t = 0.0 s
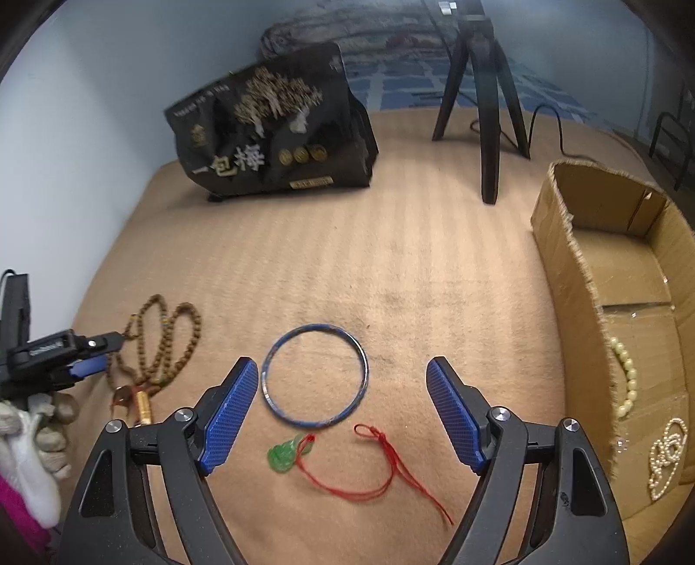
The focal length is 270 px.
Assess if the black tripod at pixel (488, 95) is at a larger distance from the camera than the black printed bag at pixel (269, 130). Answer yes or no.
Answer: No
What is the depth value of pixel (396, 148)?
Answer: 28.3 centimeters
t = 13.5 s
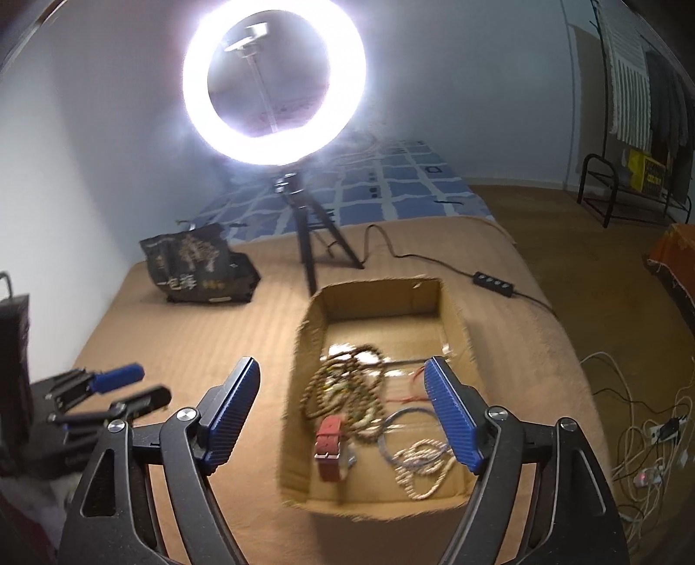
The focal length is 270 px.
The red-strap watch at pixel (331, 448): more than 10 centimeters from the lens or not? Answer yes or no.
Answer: Yes
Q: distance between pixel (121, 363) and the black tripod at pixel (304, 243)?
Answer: 42.5 centimeters
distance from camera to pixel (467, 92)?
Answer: 110.8 centimeters
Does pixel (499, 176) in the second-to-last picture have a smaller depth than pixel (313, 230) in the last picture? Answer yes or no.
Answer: Yes
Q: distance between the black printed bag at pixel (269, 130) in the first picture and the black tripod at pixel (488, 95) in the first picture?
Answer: 20.7 centimeters
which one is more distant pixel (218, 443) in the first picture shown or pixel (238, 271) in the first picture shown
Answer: Pixel (238, 271) in the first picture shown
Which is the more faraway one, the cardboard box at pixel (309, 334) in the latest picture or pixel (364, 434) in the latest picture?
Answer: The cardboard box at pixel (309, 334) in the latest picture
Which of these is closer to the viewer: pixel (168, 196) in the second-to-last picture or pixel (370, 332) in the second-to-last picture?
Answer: Pixel (370, 332) in the second-to-last picture
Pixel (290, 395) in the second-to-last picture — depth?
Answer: 15.7 centimeters
